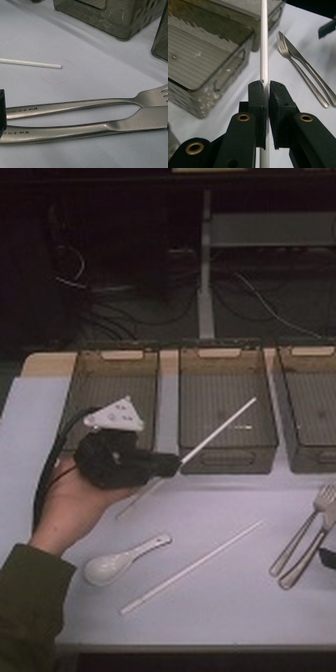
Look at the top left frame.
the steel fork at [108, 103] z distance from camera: 167 mm
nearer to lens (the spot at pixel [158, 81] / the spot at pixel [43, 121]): the spot at pixel [43, 121]
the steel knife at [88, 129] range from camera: 150 mm
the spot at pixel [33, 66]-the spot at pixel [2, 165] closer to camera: the spot at pixel [2, 165]
